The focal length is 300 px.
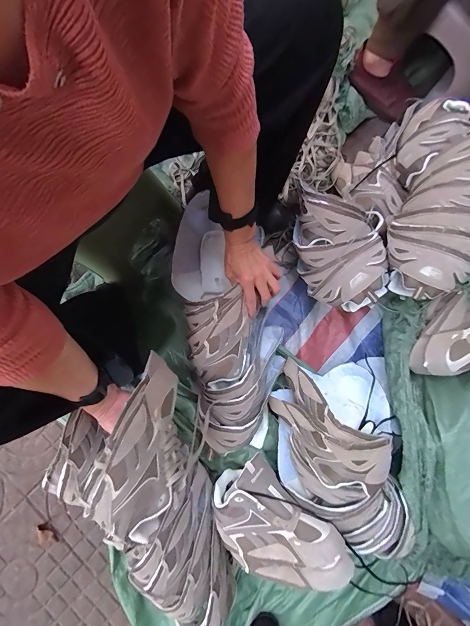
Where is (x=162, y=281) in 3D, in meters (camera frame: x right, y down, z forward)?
(-0.182, -0.079, 0.745)

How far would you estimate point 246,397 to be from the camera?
57.3cm

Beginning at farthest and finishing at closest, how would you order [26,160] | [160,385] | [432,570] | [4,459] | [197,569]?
1. [4,459]
2. [432,570]
3. [197,569]
4. [160,385]
5. [26,160]

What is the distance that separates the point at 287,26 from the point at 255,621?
1116mm

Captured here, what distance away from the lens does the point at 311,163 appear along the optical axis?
2.430 feet

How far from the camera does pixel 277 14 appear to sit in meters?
0.432

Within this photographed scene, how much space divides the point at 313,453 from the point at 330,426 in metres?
0.066

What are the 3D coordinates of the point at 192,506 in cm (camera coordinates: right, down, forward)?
(-8.6, 38.7, 59.6)

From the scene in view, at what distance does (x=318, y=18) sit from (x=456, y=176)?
1.128 ft

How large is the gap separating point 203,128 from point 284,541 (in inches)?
26.65

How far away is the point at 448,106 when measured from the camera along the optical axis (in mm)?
585

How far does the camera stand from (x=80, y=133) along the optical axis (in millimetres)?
217

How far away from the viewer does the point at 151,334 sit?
708 millimetres

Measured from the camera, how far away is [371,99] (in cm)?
77.4

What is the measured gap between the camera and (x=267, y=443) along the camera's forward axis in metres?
0.687

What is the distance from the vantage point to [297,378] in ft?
2.027

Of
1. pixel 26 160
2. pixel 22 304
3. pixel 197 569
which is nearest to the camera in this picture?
pixel 26 160

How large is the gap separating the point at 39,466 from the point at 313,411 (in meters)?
0.661

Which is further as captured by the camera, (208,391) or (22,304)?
(208,391)

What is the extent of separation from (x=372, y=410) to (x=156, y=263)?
60.0cm

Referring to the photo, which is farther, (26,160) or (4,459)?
(4,459)

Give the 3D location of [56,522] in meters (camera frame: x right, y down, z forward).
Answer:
(-0.417, 0.489, 0.696)

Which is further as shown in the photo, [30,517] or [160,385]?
[30,517]
